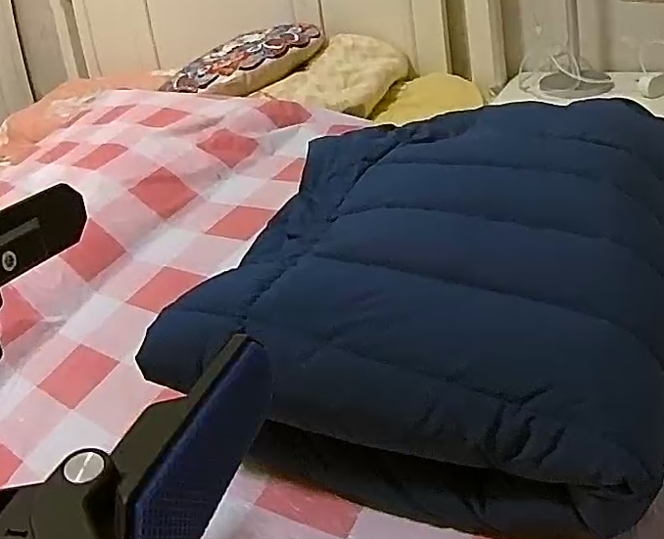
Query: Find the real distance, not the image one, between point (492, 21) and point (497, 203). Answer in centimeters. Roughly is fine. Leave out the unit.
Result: 105
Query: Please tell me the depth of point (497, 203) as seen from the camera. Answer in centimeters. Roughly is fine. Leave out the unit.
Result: 30
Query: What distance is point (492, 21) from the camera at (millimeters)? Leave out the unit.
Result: 1188
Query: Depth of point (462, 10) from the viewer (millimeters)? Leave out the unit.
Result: 1231
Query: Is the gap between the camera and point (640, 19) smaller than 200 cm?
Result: Yes.
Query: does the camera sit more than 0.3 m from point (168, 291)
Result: Yes.
